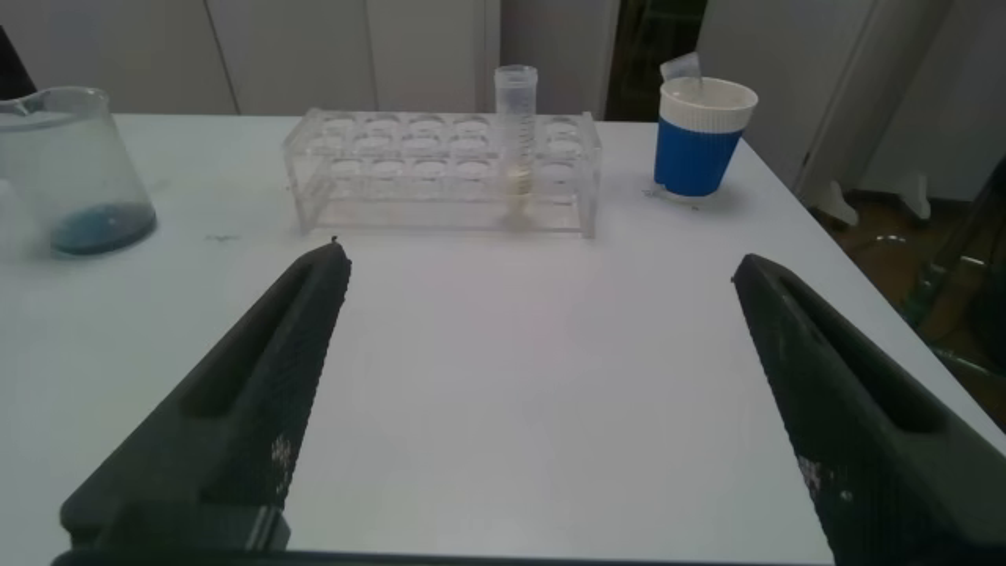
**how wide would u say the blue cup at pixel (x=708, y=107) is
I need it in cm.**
6.2 cm

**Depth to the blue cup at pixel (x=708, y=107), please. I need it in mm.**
396 mm

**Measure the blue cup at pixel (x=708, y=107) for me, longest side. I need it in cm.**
10.0 cm

